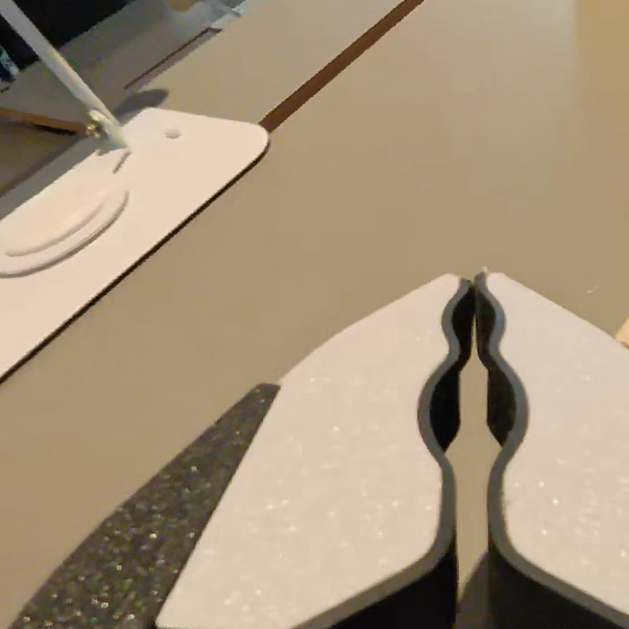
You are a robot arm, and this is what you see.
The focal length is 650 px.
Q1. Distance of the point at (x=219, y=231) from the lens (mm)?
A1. 359

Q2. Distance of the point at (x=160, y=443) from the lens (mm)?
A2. 267

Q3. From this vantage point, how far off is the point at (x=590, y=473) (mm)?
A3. 76

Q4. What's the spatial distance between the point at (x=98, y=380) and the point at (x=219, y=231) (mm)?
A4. 97

